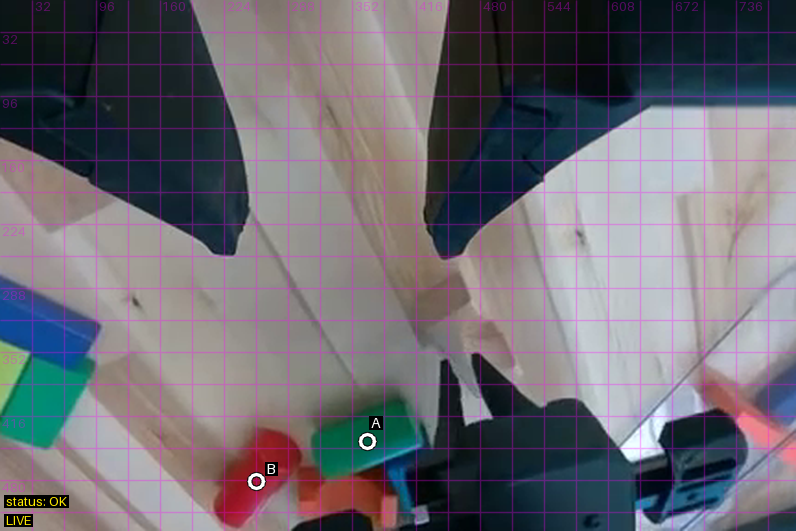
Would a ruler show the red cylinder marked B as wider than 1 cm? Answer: yep
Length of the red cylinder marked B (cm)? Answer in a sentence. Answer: The true length of the red cylinder marked B, not its pixel size, is 7 cm.
